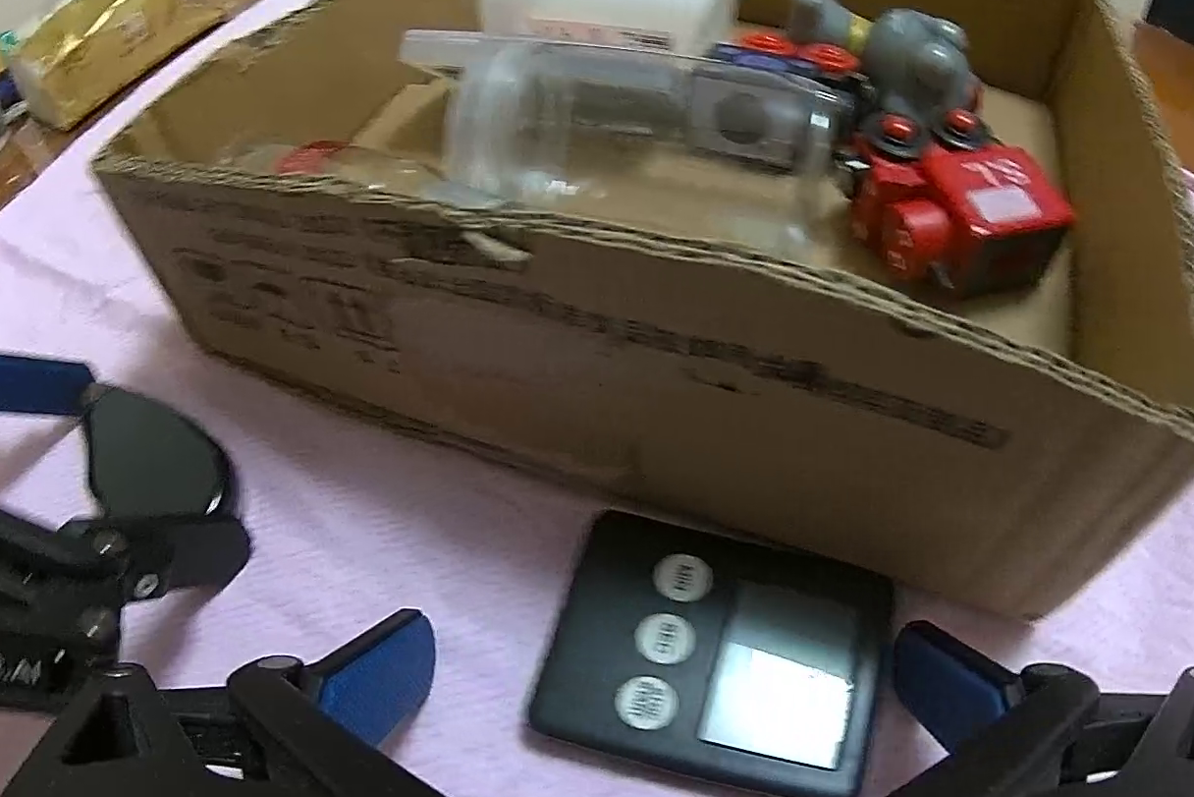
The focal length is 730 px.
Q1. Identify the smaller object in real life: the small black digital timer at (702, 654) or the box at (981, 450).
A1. The small black digital timer.

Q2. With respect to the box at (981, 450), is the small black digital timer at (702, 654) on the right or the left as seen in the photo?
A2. Left.

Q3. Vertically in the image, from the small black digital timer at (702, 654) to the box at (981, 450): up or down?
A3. Up.

